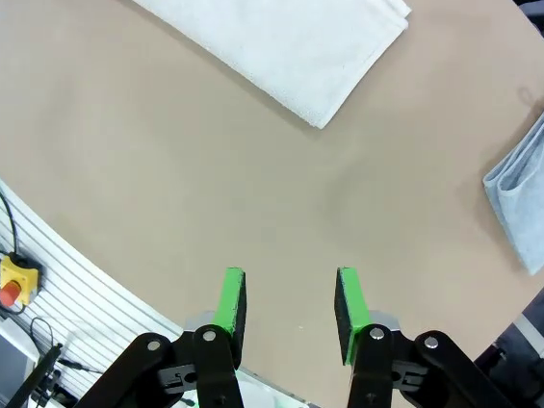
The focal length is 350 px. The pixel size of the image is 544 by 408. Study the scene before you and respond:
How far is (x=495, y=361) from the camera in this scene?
1.36 m

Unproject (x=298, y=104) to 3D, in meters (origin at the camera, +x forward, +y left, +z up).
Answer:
(0.353, -0.028, 0.103)

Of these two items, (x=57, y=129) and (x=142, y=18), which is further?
(x=57, y=129)

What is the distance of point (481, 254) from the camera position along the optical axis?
0.39m

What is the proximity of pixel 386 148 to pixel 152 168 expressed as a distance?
0.26 metres

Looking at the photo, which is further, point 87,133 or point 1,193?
point 1,193

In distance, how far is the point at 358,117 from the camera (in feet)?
1.17

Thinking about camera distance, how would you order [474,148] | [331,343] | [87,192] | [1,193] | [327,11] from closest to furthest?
[327,11]
[474,148]
[87,192]
[331,343]
[1,193]

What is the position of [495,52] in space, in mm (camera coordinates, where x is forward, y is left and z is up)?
(323, -261, 178)

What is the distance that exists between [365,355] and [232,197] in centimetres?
30.4

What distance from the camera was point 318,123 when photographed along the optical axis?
0.36 meters

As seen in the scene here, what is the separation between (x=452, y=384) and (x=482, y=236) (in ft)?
1.23

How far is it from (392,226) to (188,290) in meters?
0.26

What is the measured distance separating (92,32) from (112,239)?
0.832ft

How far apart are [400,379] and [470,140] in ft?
1.13

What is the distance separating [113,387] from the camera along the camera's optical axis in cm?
7.9

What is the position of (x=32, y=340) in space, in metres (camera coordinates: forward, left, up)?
(0.645, 0.569, -0.322)

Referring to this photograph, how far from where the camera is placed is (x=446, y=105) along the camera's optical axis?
0.34 metres

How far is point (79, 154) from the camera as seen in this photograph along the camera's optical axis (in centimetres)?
37.7

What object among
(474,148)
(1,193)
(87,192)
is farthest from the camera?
(1,193)

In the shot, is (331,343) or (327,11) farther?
(331,343)

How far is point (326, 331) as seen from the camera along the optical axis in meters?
0.43

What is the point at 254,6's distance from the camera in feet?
1.07
